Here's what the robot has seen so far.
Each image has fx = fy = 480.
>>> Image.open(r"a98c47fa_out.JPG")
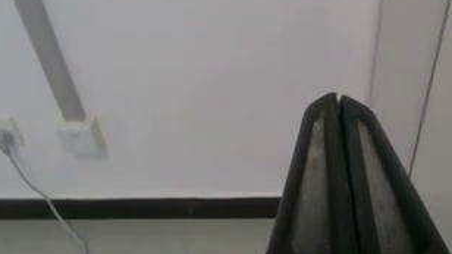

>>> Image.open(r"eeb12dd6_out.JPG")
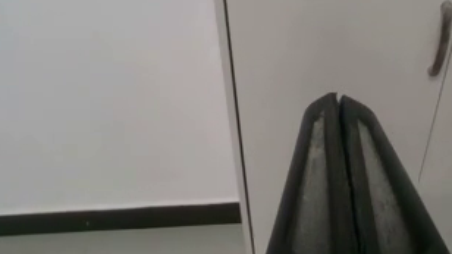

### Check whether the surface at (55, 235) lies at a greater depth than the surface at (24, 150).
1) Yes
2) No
1

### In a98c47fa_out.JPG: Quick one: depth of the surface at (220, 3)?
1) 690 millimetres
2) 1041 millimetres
1

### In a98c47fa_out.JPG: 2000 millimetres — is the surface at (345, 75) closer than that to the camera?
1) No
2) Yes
2

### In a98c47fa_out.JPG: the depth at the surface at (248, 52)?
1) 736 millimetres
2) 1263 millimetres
1

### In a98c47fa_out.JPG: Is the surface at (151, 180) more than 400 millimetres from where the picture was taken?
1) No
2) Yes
2

